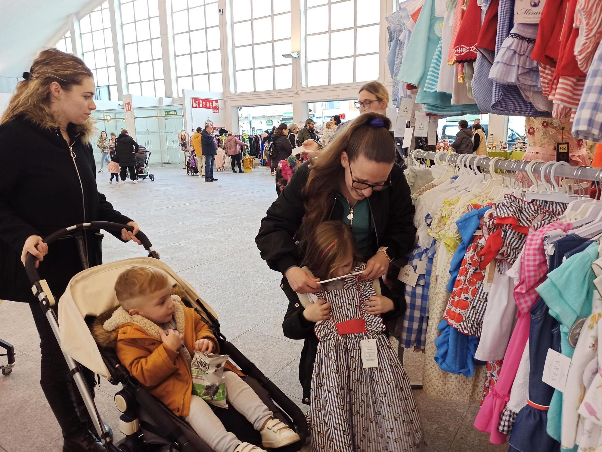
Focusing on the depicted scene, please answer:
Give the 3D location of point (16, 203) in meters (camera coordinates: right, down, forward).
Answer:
(-1.10, -0.09, 1.64)

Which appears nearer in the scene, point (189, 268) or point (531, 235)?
point (531, 235)

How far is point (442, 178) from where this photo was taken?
81.5 inches

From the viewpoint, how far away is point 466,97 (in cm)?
203

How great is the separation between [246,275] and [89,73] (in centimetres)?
259

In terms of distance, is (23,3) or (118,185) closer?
(118,185)

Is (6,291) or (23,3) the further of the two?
(23,3)

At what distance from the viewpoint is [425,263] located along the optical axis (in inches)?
69.9

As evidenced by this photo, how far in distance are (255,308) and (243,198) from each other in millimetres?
5563

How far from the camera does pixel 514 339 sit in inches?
53.9

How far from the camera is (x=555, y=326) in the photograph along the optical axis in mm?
1235

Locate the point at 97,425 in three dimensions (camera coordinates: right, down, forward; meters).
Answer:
(-0.67, 0.66, 1.41)

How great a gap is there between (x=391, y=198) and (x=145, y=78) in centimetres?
2136

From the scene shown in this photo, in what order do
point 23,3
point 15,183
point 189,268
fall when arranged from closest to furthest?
point 15,183 < point 189,268 < point 23,3

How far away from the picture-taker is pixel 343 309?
1.67 metres

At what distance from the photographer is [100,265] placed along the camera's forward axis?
1.65 m

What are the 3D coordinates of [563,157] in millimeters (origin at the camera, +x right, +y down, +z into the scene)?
(1098, -286, 1776)

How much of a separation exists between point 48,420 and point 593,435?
2.26 m

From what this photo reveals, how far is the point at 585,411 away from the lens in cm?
109

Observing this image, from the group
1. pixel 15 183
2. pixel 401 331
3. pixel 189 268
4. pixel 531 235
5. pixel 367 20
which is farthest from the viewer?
pixel 367 20

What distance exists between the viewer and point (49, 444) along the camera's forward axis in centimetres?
193

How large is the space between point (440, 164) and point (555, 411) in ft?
4.21

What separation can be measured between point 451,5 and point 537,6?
0.71 m
